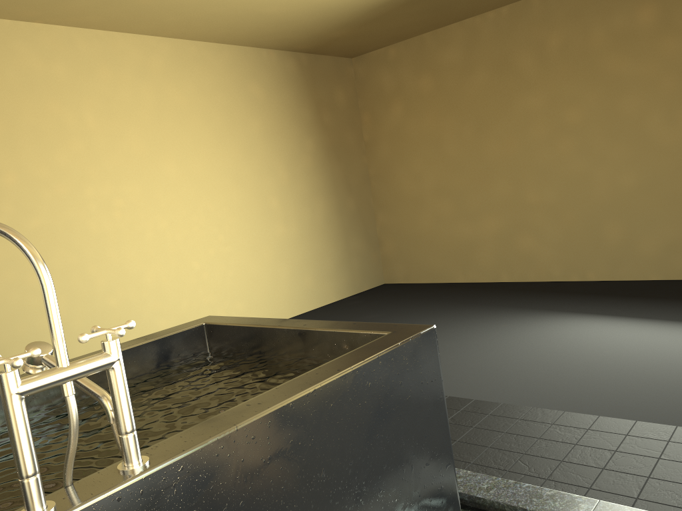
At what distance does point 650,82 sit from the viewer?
4.89 meters

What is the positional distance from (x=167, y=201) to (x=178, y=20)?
4.67 feet

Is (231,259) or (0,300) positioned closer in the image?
(0,300)

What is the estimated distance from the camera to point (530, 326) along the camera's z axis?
4.27m

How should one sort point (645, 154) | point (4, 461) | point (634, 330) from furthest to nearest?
point (645, 154) → point (634, 330) → point (4, 461)

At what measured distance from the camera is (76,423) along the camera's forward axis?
0.95m

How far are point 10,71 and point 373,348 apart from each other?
372cm

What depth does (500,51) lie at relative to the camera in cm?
567

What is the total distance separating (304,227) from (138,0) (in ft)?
8.94

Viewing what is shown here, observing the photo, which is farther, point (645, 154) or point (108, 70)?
point (645, 154)

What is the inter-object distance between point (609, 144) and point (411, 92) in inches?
84.1

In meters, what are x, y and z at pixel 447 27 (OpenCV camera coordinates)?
(1.08, -2.22, 5.98)

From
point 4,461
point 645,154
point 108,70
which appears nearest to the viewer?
point 4,461

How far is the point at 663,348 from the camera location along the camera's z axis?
134 inches

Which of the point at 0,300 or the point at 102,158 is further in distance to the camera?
the point at 102,158

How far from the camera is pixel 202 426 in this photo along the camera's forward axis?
45.7 inches

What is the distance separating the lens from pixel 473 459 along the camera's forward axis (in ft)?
7.95

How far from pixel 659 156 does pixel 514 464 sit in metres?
3.66

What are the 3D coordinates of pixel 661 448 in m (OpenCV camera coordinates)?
(1.24, 0.78, 2.28)

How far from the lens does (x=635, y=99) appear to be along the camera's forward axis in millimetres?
4990

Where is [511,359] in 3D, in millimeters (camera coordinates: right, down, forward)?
(1042, 690, 3601)

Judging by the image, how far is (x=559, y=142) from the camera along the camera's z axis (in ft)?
17.9

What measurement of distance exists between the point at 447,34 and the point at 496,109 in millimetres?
939
